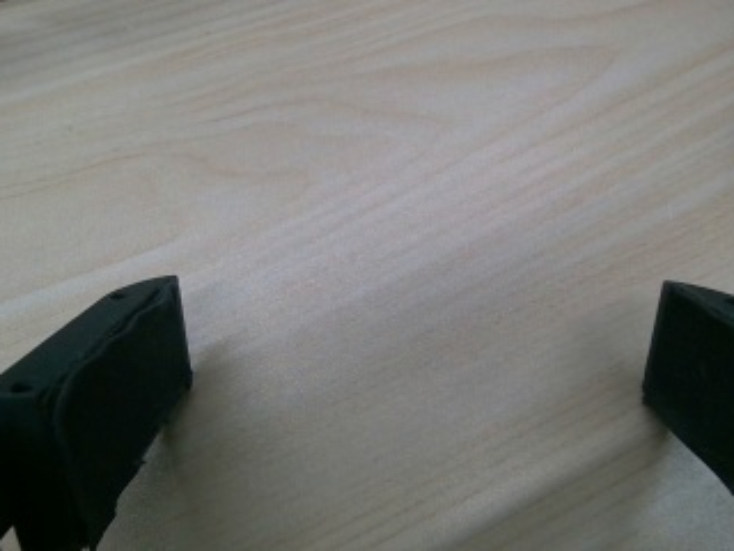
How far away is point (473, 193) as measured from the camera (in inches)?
4.71

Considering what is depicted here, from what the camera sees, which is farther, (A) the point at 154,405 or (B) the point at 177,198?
(B) the point at 177,198

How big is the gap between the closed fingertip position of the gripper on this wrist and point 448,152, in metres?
0.041

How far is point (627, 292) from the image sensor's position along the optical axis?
10.8 centimetres

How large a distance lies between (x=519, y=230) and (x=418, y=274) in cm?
2.6

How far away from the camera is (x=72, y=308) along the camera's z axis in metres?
0.107

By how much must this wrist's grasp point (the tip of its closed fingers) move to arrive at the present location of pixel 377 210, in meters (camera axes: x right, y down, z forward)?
(-0.008, -0.023, 0.004)

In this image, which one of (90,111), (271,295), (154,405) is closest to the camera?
(154,405)

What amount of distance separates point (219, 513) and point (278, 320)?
0.038 m

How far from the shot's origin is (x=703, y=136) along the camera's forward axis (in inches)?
5.02

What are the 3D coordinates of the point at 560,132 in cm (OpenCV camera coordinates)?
(5.0, -3.7, 12.8)

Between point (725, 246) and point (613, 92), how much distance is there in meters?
0.051

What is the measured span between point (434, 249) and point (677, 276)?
2.14 inches

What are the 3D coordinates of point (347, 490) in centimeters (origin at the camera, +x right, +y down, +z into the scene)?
(-0.4, 3.9, 9.1)

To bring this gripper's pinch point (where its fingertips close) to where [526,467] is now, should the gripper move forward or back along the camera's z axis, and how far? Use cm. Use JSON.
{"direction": "back", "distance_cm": 2.1}

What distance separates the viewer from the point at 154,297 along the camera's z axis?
0.080 metres

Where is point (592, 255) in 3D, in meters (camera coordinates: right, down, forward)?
(0.051, -0.004, 0.112)

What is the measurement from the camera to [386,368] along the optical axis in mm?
101

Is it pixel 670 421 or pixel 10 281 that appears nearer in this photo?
pixel 670 421

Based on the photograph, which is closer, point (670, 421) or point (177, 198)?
point (670, 421)

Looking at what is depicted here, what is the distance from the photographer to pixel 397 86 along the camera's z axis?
0.136 meters

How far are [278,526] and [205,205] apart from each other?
7.2 cm

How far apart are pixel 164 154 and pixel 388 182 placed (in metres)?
0.057

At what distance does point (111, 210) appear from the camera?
0.387ft

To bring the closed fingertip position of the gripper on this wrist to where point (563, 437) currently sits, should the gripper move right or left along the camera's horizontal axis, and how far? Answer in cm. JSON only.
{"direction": "right", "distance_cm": 2.7}

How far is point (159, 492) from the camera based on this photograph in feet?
0.297

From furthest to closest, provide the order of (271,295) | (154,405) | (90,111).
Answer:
1. (90,111)
2. (271,295)
3. (154,405)
